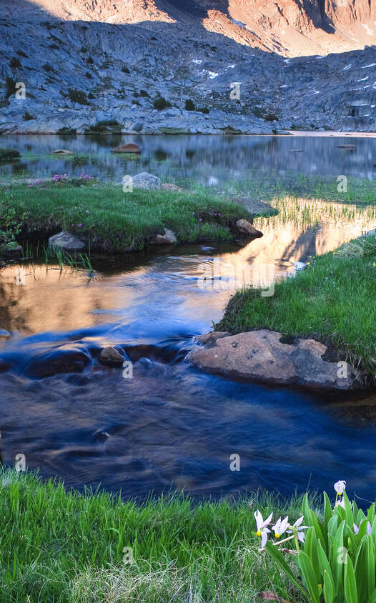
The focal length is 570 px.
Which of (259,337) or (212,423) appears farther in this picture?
(259,337)

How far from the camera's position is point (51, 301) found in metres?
14.0

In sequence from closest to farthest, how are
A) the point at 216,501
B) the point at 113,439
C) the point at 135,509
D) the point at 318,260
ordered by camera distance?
the point at 135,509 → the point at 216,501 → the point at 113,439 → the point at 318,260

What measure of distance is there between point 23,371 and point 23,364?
26 centimetres

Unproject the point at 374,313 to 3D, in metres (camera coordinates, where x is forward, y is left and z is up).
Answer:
(10.19, -3.45, -0.22)

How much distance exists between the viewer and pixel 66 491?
635cm

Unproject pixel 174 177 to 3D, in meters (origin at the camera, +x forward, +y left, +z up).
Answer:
(34.41, 0.75, 7.47)

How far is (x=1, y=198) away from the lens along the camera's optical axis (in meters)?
19.3

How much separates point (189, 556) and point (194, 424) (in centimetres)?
401

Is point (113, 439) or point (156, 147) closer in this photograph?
point (113, 439)

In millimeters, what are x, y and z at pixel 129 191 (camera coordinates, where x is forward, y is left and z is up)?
(24473, 2440, 4699)

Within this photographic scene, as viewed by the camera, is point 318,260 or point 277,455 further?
point 318,260

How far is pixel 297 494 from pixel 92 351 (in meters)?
5.58

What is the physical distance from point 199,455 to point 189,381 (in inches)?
94.7

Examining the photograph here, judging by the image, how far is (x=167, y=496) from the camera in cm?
632

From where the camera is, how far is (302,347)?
32.3 feet

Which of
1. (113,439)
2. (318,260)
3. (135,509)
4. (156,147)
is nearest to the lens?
(135,509)

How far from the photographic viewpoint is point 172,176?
34.8 meters

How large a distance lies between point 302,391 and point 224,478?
2.77 m

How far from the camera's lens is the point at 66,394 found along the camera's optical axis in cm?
923

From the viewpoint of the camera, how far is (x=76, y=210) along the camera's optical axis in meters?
20.2

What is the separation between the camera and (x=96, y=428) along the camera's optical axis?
26.4 feet

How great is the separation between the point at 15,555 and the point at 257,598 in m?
1.68
